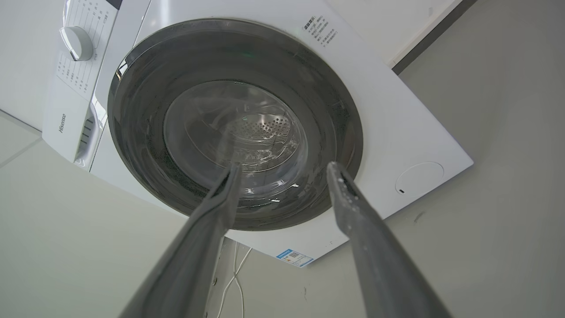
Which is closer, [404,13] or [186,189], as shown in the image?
[186,189]

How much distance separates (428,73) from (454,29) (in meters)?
0.212

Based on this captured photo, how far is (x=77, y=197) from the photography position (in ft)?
3.631

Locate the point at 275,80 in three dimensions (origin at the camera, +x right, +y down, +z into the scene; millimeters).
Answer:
(-7, -125, 360)

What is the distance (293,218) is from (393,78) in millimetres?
388

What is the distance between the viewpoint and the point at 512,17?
2.082ft

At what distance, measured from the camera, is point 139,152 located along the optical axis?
46.2 centimetres

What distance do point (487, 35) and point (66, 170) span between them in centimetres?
188.4

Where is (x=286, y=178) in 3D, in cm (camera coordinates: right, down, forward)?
(1.5, 5.3, 54.2)

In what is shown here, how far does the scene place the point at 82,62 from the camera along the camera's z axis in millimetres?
404

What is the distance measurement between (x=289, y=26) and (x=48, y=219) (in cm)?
140.1

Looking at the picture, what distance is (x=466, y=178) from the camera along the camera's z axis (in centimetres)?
52.9

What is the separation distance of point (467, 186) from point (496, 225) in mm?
113

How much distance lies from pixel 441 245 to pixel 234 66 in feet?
1.947

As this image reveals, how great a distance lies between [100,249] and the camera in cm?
111.0

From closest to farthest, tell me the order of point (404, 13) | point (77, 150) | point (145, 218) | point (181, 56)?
point (181, 56), point (77, 150), point (404, 13), point (145, 218)

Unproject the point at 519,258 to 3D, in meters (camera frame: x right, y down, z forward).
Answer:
(0.443, 0.189, 0.376)

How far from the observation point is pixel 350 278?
651 millimetres

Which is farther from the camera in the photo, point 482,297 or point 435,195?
point 435,195

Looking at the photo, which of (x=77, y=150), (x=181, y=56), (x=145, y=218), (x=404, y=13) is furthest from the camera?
(x=145, y=218)

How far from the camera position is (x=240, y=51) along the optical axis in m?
0.329

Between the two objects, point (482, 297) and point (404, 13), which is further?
point (404, 13)

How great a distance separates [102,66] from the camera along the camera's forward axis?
0.403 meters
